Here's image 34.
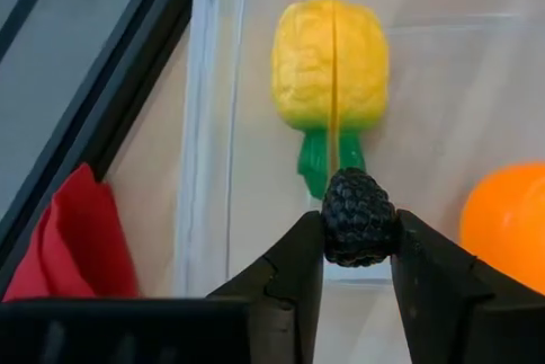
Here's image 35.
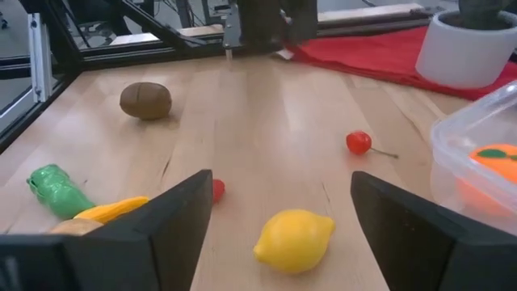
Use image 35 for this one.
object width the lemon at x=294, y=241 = 1.8 inches
